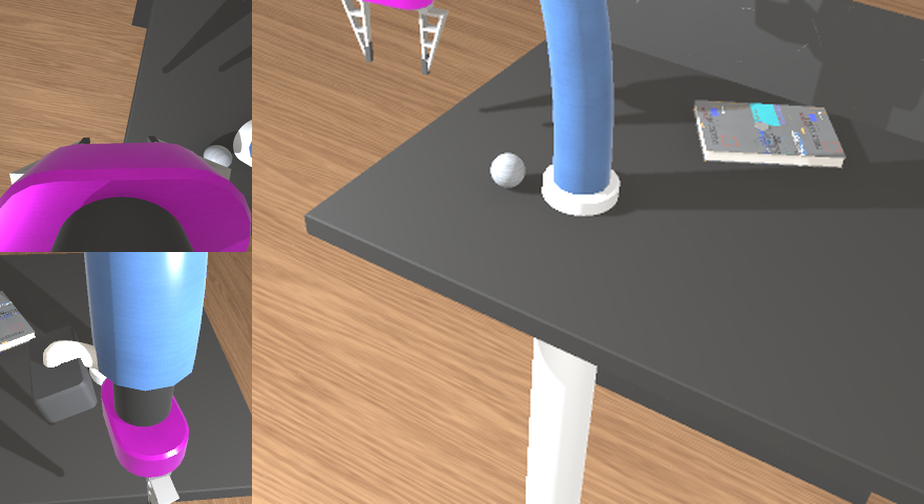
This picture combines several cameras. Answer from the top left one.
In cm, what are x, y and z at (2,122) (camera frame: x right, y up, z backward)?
(-100.6, 2.8, -111.2)

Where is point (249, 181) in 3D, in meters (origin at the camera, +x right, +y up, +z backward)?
(0.235, -0.107, -0.295)

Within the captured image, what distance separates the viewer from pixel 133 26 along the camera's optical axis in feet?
3.300

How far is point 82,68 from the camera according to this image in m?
1.053

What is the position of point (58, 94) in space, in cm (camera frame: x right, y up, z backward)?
(-52.5, 24.5, -108.6)

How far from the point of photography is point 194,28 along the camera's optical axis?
0.220 metres

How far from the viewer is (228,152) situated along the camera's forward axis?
0.782 ft

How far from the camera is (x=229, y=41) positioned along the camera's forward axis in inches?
8.98

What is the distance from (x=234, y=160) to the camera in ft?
0.921

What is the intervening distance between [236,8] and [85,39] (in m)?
1.007

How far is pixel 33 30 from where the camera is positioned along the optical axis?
3.178ft

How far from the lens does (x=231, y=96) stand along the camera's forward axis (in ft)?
0.820

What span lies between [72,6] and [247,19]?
3.652 ft

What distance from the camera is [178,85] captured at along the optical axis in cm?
24.0
